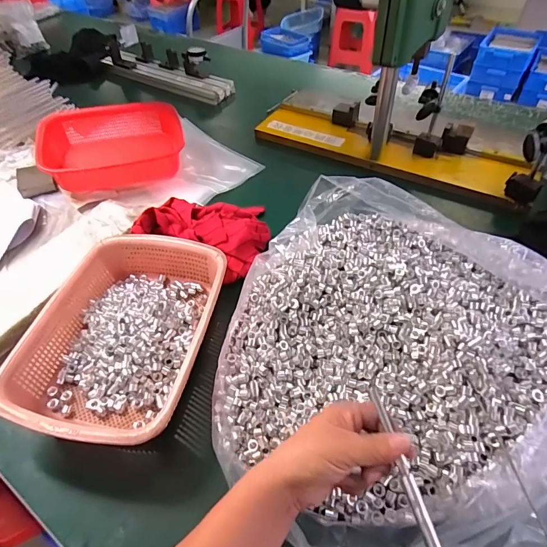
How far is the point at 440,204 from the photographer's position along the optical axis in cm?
72.2

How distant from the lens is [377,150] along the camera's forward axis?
0.77m

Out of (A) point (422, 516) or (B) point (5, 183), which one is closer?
(A) point (422, 516)

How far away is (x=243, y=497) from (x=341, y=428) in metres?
0.10

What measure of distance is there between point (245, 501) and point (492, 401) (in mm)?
284

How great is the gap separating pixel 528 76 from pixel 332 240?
2.40 metres

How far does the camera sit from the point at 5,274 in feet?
2.03

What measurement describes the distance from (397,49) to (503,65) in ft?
6.86

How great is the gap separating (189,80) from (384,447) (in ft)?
3.55

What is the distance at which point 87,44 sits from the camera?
1.23 metres

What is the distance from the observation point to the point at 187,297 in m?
0.57

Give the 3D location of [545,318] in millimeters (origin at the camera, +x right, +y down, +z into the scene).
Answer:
(333, 55, 468)

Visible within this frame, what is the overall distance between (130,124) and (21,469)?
713mm

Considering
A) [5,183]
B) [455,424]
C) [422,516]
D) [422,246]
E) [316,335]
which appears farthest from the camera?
[5,183]

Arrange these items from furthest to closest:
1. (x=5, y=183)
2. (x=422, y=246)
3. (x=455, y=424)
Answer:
(x=5, y=183) → (x=422, y=246) → (x=455, y=424)

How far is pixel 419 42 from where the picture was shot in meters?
0.64

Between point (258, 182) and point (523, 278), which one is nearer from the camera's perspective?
point (523, 278)

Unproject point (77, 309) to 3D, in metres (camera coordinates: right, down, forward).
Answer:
(-0.280, 0.051, 0.523)

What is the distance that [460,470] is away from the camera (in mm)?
385

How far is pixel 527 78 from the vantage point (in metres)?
2.21

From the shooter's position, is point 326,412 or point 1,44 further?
point 1,44

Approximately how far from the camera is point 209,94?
1006 millimetres

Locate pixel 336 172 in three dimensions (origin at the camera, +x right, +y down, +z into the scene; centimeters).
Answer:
(14.2, -23.1, 85.3)
